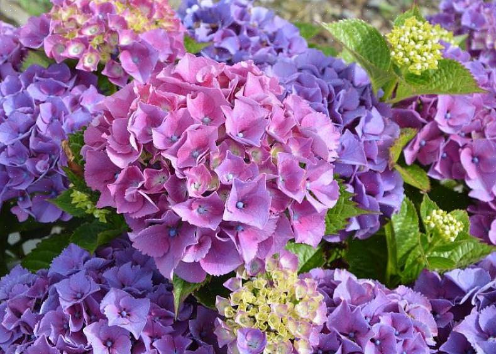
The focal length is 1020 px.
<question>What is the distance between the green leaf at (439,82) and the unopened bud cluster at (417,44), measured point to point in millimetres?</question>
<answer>around 35 mm</answer>
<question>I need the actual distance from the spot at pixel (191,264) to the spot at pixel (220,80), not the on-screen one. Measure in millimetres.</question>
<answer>around 124 mm</answer>
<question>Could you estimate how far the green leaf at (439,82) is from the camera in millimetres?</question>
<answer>around 768 mm</answer>
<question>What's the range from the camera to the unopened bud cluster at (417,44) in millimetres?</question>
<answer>around 753 mm</answer>
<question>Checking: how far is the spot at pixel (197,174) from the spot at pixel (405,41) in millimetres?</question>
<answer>around 222 mm</answer>
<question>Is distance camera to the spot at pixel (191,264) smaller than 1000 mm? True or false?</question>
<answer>true</answer>
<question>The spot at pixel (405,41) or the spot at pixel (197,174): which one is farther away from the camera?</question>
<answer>the spot at pixel (405,41)</answer>
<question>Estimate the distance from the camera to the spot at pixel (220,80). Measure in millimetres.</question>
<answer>around 673 mm</answer>
